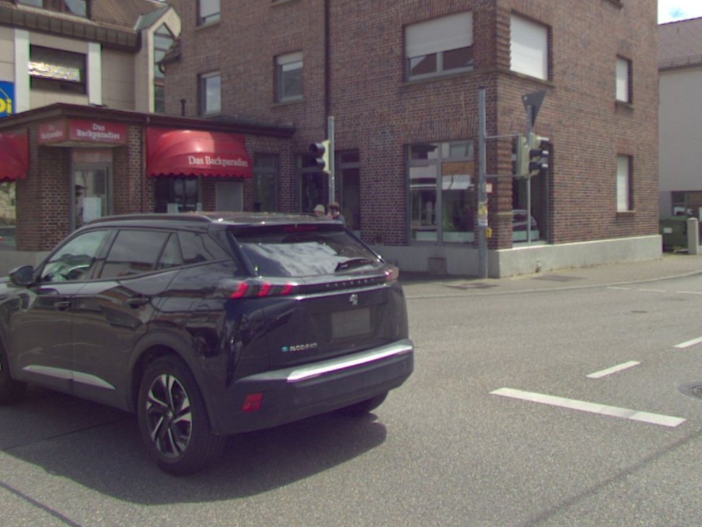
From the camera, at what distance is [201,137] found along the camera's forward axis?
17281 mm

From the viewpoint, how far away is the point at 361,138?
59.5 ft

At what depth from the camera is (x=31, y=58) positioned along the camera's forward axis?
106ft

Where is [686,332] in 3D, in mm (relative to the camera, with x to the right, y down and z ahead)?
(4139, 828, 8609)

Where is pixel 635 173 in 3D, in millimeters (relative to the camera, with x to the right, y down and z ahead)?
(8951, -2728, 21574)

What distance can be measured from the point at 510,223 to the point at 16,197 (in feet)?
39.4

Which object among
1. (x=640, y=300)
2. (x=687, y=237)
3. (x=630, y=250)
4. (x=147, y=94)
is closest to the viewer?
(x=640, y=300)

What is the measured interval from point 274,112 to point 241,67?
219cm

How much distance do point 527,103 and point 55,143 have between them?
10.5 metres

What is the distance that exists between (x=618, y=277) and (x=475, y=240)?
11.6 feet

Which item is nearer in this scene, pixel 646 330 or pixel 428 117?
pixel 646 330

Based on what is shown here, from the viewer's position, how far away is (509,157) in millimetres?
15868

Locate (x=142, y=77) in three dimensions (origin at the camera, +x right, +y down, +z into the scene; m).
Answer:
(-10.12, -8.80, 33.30)

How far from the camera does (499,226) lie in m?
15.6

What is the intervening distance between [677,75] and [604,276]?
18.3m

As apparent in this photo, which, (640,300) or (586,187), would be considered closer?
(640,300)

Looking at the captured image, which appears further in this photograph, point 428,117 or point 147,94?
point 147,94

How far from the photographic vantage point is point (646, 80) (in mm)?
22204

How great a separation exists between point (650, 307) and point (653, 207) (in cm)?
1300

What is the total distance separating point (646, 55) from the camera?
874 inches

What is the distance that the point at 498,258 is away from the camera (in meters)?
16.4

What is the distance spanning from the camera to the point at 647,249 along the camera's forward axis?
2231 centimetres

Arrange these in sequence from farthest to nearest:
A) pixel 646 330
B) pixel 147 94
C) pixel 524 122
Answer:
pixel 147 94, pixel 524 122, pixel 646 330
